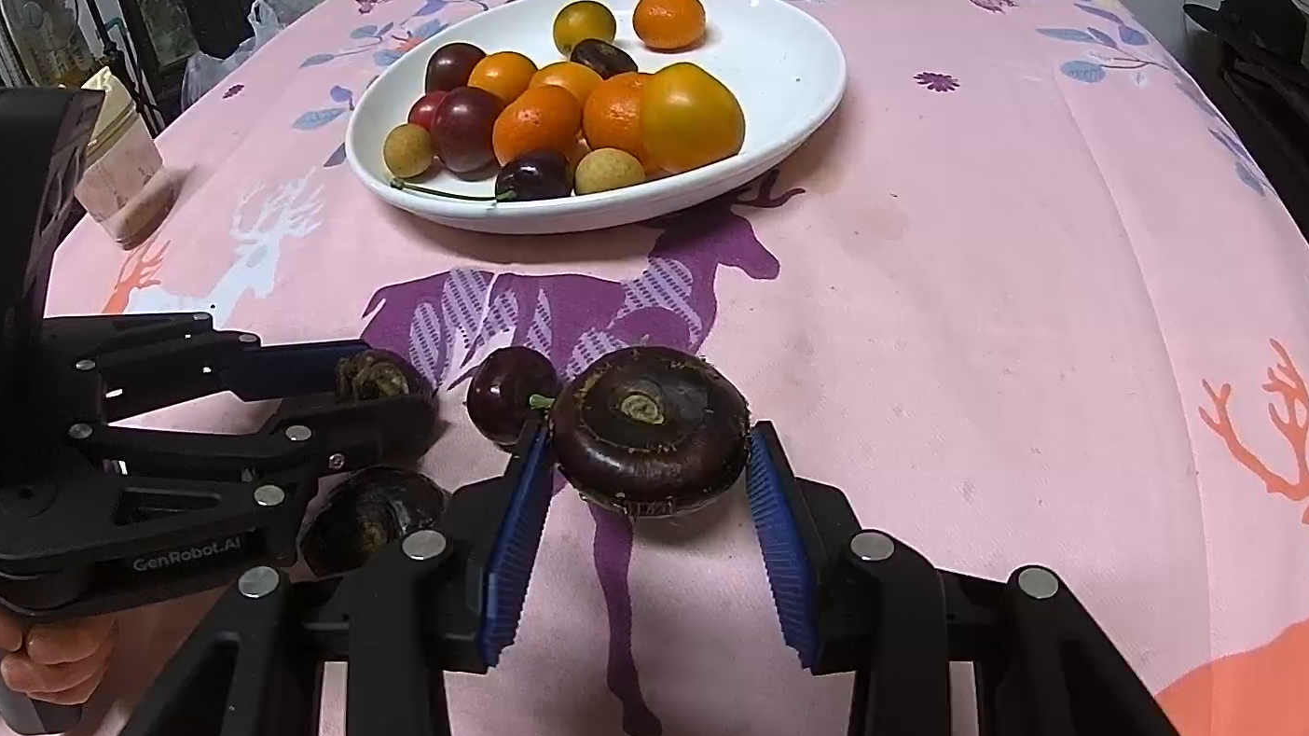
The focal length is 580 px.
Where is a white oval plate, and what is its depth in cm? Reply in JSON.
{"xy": [774, 54], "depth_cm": 30.3}
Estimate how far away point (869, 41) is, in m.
0.32
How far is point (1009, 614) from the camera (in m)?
0.06
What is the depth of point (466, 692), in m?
0.12
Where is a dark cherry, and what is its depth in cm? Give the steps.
Pixel: (515, 374)
Opposite edges: (477, 428), (541, 353)
Span in the image = sqrt((541 - 477)^2 + (428 - 353)^2) = 99 px
Physical span ≈ 2.9 cm
Distance from the camera = focal length * physical span / span in the image = 580 * 2.9 / 99 = 17.0 cm
